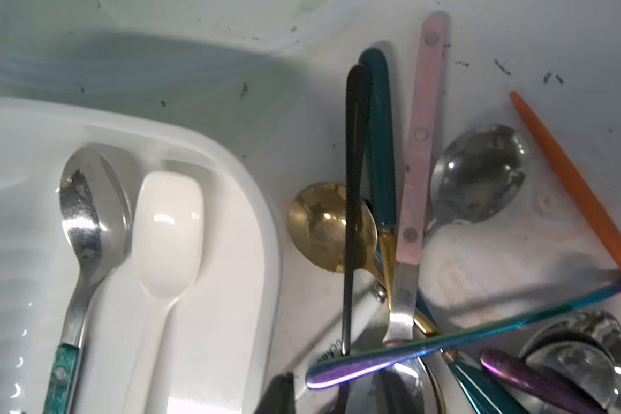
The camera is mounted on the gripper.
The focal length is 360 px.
Shove the pink handle at column 419, row 162 away from the orange plastic spoon at column 613, row 239: does it go left or right in this picture? -> left
Is the claim 'the pink handle at column 419, row 162 is not on the right side of the photo' correct? -> no
If the gripper slid straight sideways into the orange plastic spoon at column 613, row 239, which side of the orange plastic spoon at column 613, row 239, as the camera sees it, would take the hit, right or left? -> left
If a level laser beam moves upward across the image from its bottom, which of the pink handle at column 419, row 162 or the orange plastic spoon at column 613, row 239 does it cross first? -> the orange plastic spoon
